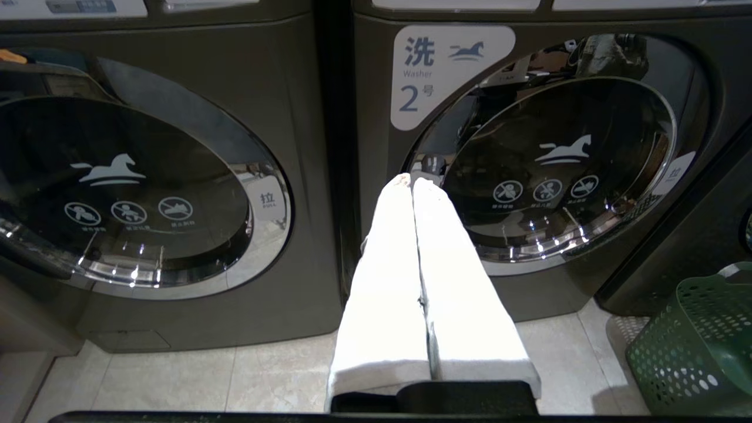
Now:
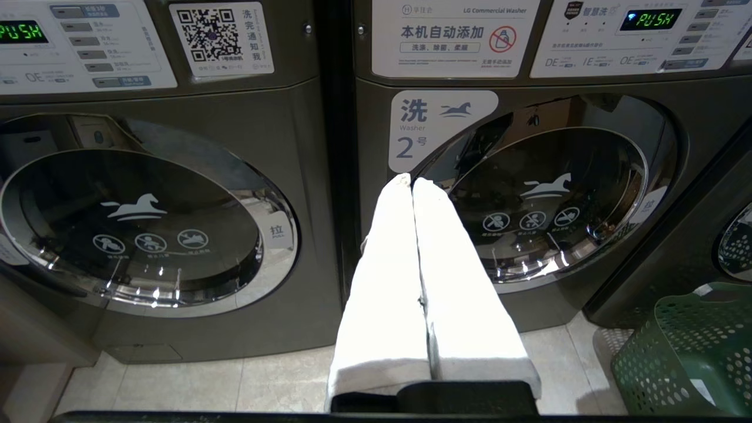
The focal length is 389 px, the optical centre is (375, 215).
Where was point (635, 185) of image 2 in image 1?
[660, 151]
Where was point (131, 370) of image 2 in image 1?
[117, 359]
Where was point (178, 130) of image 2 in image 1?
[153, 73]
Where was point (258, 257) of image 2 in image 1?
[248, 231]
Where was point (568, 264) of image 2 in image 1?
[586, 241]
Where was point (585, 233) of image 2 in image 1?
[603, 207]
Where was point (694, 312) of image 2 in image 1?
[718, 296]
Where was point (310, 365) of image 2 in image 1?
[306, 355]
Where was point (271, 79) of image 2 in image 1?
[257, 10]
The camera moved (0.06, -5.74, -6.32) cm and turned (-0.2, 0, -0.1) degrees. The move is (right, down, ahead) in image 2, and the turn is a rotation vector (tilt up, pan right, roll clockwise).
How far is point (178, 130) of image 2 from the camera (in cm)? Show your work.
Match in image 1: (153, 73)
Lens distortion: small
Without the rotation = (153, 73) rotated by (0.2, 0, 0.1) degrees = (153, 71)
Disparity in y = 71 − 130 = -59 px
Pixels from centre = 71 − 215 = -144 px
Depth = (focal length × move down − pixels from centre × move ahead) / disparity = (389 × (-5.74) − (-144) × (-6.32)) / (-59) = (-2232.86 − 910.08) / (-59) = -3142.94 / (-59) = 53.3 cm
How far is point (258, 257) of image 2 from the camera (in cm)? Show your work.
Match in image 1: (248, 231)
Lens distortion: small
Without the rotation = (248, 231) rotated by (0.2, 0, 0.1) degrees = (248, 229)
Disparity in y = 229 − 257 = -28 px
Pixels from centre = 229 − 215 = 14 px
Depth = (focal length × move down − pixels from centre × move ahead) / disparity = (389 × (-5.74) − 14 × (-6.32)) / (-28) = (-2232.86 − (-88.48)) / (-28) = -2144.38 / (-28) = 76.6 cm
